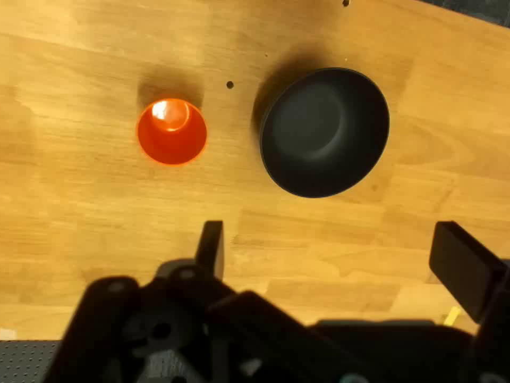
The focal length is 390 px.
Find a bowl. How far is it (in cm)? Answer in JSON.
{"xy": [325, 132], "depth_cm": 55.9}
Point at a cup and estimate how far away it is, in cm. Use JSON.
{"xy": [171, 131], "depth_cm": 50.5}
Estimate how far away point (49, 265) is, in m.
0.563
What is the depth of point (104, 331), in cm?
8.9
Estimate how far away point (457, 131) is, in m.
0.608
